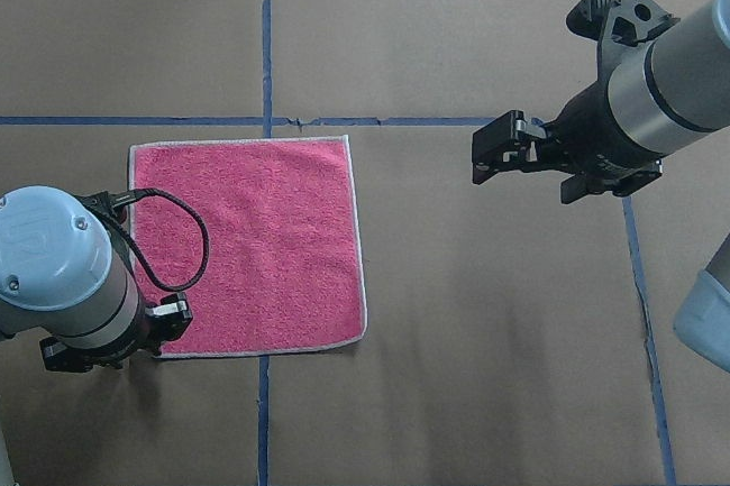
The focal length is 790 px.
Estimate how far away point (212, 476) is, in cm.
75.9
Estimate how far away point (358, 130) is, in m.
0.893
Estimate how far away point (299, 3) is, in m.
0.953
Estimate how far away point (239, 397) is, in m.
0.788
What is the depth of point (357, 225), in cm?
85.3
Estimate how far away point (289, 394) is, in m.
0.791
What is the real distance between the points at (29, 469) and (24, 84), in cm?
42.9
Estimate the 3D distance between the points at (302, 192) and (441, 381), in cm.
24.8
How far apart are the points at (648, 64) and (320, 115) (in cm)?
42.7
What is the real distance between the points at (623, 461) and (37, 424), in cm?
57.6
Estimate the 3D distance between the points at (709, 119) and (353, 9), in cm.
51.8
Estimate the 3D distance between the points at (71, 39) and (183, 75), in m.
0.143
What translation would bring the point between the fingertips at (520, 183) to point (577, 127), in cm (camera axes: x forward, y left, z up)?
-13.9, -0.1, 3.7
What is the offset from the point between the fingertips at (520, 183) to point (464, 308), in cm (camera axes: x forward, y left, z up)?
9.2, 3.1, -12.7
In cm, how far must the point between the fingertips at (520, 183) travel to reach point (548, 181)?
16.4
